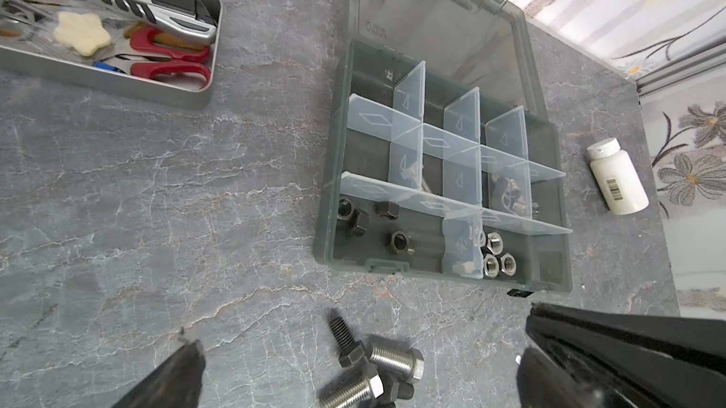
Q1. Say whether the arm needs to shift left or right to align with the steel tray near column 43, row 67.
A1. Left.

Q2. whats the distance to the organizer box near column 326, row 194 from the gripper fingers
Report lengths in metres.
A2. Approx. 0.176 metres.

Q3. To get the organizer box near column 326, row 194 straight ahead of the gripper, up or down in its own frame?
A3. Down.

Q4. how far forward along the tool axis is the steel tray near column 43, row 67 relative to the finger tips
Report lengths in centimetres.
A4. Approx. 15.0 centimetres.

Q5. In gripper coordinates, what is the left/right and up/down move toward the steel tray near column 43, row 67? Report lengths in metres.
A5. Left by 0.202 metres; up by 0.057 metres.

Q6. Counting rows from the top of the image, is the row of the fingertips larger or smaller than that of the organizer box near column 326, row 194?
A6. Larger.

